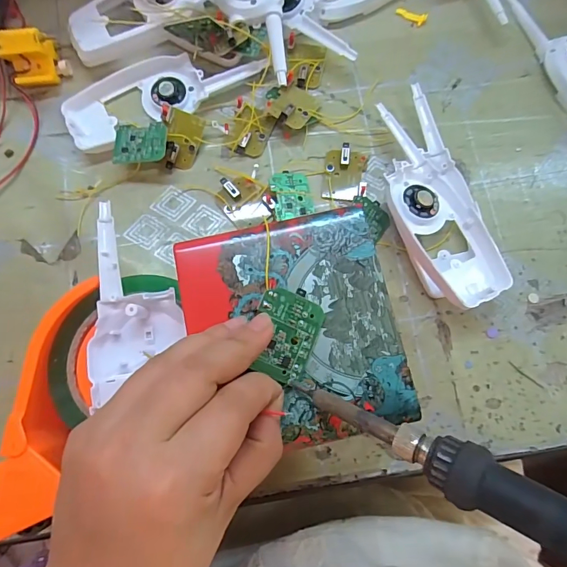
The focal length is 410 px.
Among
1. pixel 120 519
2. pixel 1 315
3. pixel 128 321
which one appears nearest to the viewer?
pixel 120 519

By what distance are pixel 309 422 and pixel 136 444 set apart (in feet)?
0.286

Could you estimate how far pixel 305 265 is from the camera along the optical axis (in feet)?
0.717

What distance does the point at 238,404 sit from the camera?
162 millimetres

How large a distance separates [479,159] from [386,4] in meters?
0.166

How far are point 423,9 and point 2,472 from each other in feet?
1.512

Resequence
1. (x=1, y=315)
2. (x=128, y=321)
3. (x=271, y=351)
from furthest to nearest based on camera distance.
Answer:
(x=1, y=315)
(x=128, y=321)
(x=271, y=351)

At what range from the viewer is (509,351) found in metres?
0.297

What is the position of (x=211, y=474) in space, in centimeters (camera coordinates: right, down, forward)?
(-2.6, 6.8, 14.6)

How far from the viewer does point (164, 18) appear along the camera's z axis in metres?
0.333

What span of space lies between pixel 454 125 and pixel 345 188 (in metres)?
0.111

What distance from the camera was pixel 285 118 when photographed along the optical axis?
32.0 cm

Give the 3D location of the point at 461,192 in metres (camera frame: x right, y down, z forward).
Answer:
(0.136, -0.069, 0.313)

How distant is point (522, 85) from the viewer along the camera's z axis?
0.349 m

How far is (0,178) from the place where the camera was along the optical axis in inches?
13.02

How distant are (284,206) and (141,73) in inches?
6.63

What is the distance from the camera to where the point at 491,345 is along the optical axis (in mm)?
299

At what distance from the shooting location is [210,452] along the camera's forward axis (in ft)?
0.486

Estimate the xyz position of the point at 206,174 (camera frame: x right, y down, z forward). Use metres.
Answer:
(-0.063, -0.088, 0.333)

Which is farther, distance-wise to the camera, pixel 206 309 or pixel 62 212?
pixel 62 212

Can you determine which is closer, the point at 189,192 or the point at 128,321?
the point at 128,321

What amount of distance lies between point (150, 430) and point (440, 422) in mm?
216

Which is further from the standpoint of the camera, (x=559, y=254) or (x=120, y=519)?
(x=559, y=254)
